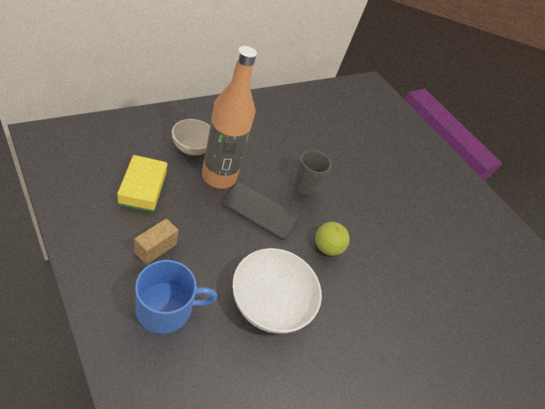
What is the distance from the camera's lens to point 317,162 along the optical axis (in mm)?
924

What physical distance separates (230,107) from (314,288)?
1.152 ft

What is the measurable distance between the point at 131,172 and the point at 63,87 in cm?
39.7

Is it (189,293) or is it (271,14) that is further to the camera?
(271,14)

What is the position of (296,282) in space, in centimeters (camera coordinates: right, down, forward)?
(4.4, 14.3, 77.1)

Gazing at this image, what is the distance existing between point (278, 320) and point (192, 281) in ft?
0.557

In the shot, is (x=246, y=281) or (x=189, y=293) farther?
(x=246, y=281)

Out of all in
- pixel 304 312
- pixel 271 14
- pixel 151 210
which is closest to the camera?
pixel 304 312

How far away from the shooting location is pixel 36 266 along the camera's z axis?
1490mm

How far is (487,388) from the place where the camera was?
753 millimetres

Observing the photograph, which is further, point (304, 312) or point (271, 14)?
point (271, 14)

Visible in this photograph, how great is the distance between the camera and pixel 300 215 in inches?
35.16

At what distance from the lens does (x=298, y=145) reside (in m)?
1.031

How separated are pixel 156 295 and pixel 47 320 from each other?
2.985ft

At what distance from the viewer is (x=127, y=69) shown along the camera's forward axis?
107.8 cm

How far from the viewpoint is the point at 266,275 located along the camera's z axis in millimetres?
774

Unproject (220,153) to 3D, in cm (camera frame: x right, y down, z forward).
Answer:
(-10.0, -9.9, 80.7)

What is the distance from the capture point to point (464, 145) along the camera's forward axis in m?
1.908

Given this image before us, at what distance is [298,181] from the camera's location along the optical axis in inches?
36.09

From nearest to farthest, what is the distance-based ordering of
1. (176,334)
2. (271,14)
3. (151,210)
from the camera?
(176,334)
(151,210)
(271,14)

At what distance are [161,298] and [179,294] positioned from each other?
0.097ft

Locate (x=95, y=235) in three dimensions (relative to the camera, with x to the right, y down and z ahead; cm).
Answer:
(-31.5, 5.5, 74.6)

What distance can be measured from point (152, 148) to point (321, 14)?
705 mm
